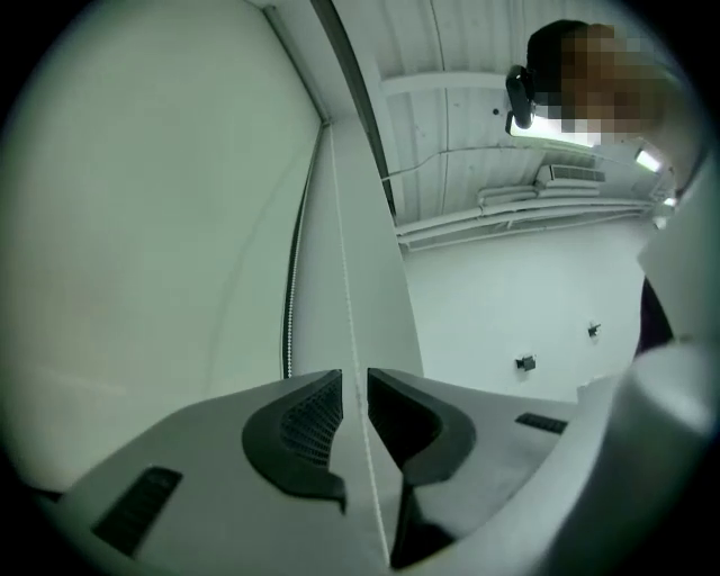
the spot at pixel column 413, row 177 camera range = 1393 mm
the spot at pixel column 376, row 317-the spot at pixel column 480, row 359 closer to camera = The spot at pixel column 376, row 317
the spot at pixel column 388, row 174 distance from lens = 1332 mm
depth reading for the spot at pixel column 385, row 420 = 84 mm
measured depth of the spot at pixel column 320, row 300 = 329 mm
